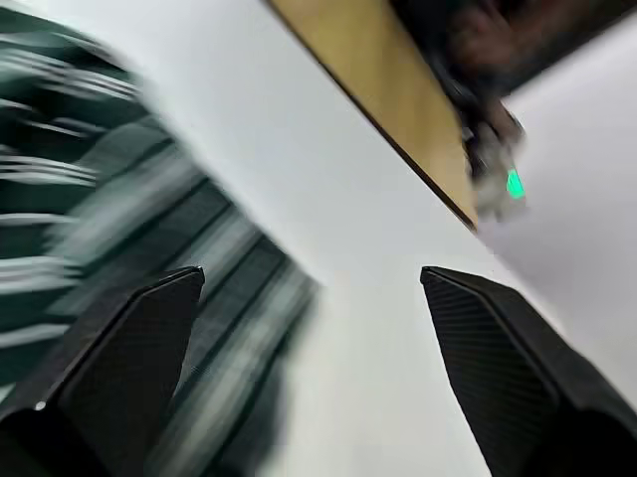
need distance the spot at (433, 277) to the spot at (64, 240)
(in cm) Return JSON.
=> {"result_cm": 12.7}
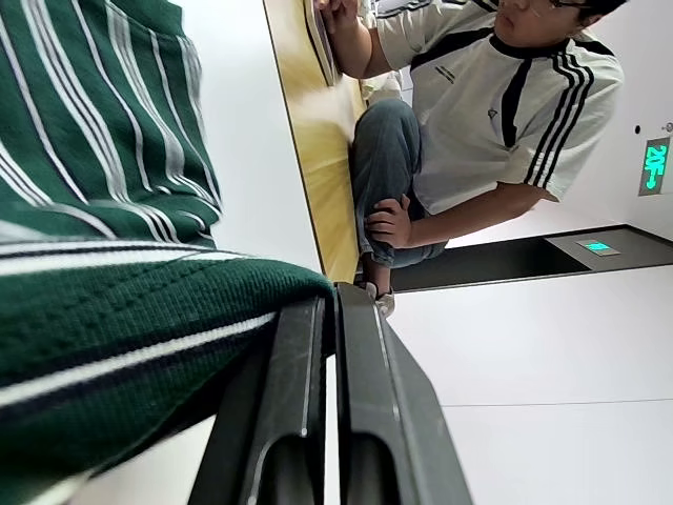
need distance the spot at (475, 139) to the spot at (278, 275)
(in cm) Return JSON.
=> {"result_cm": 85.9}
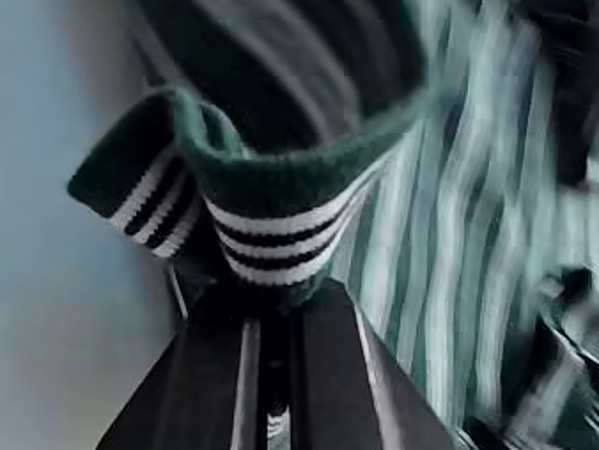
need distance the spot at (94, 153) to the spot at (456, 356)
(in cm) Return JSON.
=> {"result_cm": 16.4}
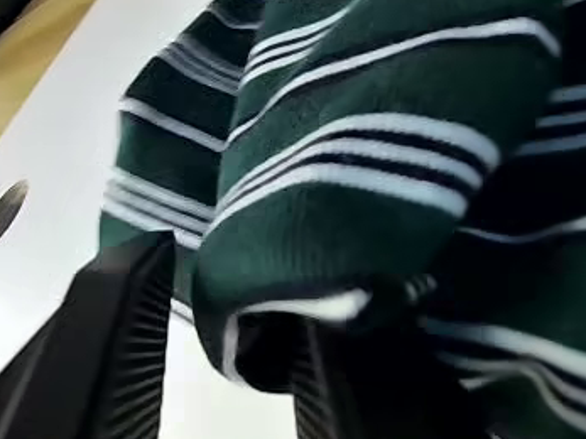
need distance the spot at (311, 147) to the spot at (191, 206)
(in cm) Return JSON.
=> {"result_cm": 6.5}
